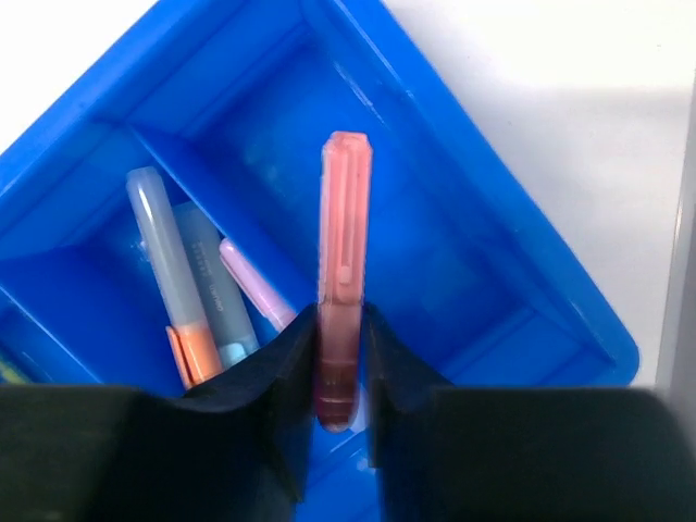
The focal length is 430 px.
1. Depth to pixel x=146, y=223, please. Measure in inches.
7.4 inches
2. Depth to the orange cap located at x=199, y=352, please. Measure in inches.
7.9 inches
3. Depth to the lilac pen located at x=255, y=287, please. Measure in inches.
7.9 inches
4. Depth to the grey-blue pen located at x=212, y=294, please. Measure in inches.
8.2 inches
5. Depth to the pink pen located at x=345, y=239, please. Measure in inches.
4.5 inches
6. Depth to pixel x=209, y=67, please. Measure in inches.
6.3 inches
